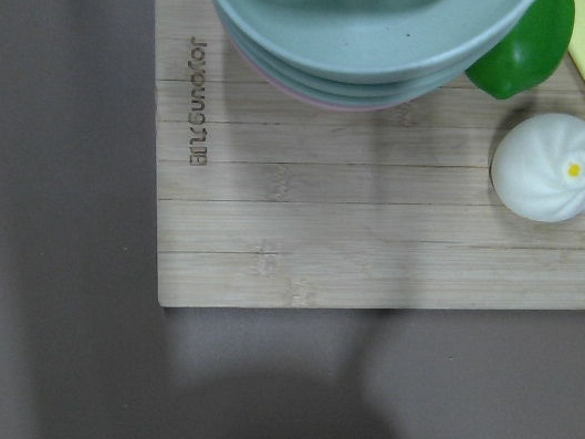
Operator: Length of the straight line joining point x=154, y=39 and point x=272, y=330? Answer in inches. Answer in JSON.
Robot: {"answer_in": 7.5}
Operator: Length of the straight line joining point x=174, y=173 and point x=32, y=147? Answer in inches. Answer in JSON.
Robot: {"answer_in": 3.5}
Operator: Length of the straight line joining point x=322, y=406 and point x=68, y=215? Answer in inches. Answer in JSON.
Robot: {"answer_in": 7.9}
Operator: depth from camera for point x=174, y=173
Answer in inches. Answer in JSON.
Robot: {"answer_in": 11.5}
Operator: How far off is point x=322, y=406 from whoever took this picture? Answer in inches. Answer in JSON.
Robot: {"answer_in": 13.0}
Operator: What's the z-distance of point x=68, y=215 from the camera? Answer in inches. Answer in JSON.
Robot: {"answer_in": 12.1}
